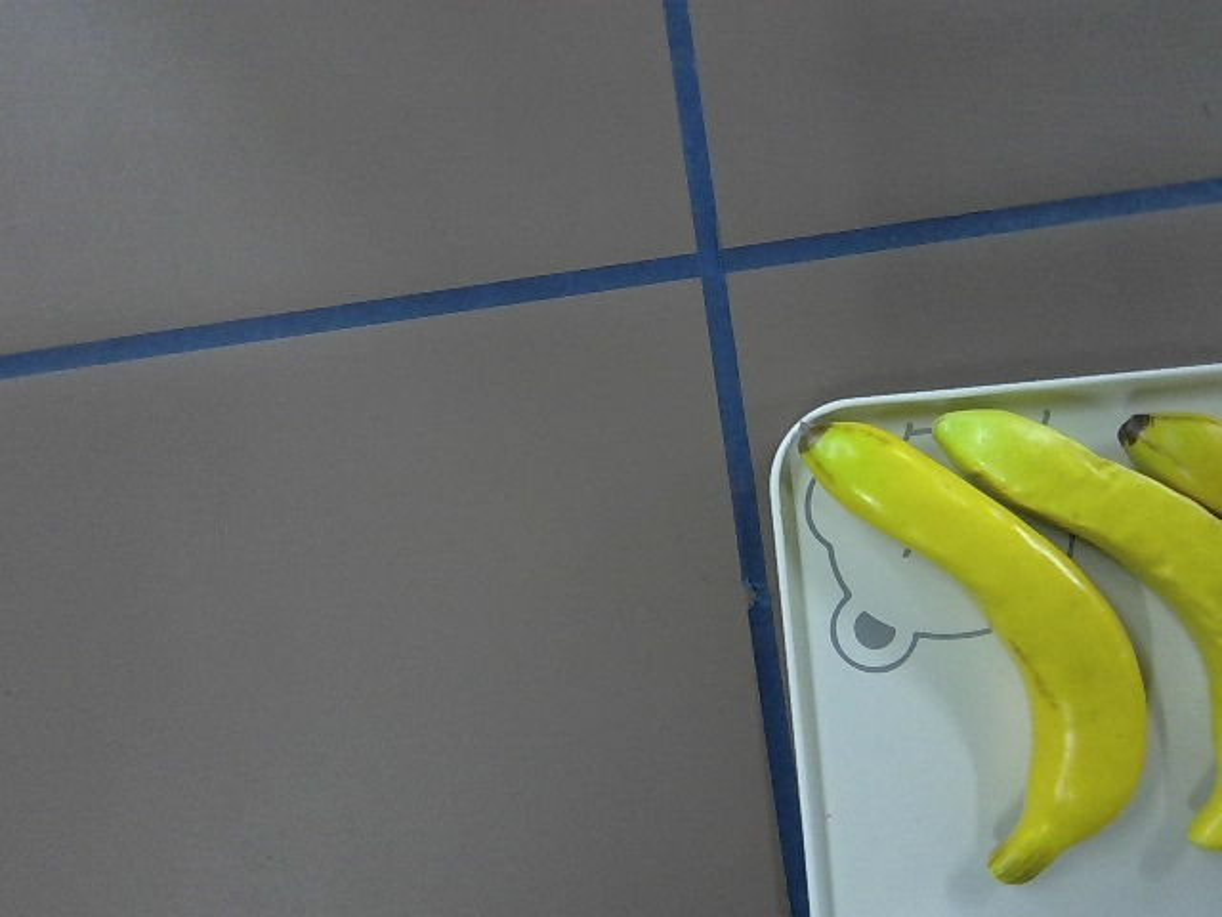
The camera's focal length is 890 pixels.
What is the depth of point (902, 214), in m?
0.36
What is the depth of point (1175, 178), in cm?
35.5
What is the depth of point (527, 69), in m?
0.36
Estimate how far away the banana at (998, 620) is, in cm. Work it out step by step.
Actual span: about 15.7 cm
Endpoints: (921, 451), (1095, 831)
Apparent span = sqrt((1095 - 921)^2 + (831 - 451)^2) = 418 px
Depth = focal length * actual span / apparent span = 890 * 15.7 / 418 = 33.4 cm
